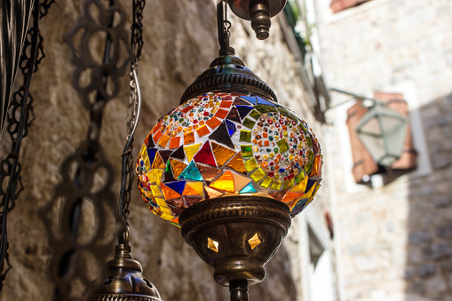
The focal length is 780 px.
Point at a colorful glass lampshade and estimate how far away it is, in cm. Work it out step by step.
Position in the image: (227, 154)
Endpoints: (138, 161), (318, 148)
Apparent size = √((318 - 138)² + (161 - 148)²) = 180 px
True size ≈ 16.8 cm
Distance from the camera = focal length × true size / apparent size = 780 × 16.8 / 180 = 72.8 cm
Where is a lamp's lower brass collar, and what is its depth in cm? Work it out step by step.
Position in the image: (236, 234)
Endpoints: (183, 235), (286, 233)
Apparent size = √((286 - 183)² + (235 - 233)²) = 103 px
True size ≈ 9.6 cm
Distance from the camera = focal length × true size / apparent size = 780 × 9.6 / 103 = 72.7 cm
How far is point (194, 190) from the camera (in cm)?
73.1
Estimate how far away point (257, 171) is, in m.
0.717
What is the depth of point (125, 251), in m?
0.823
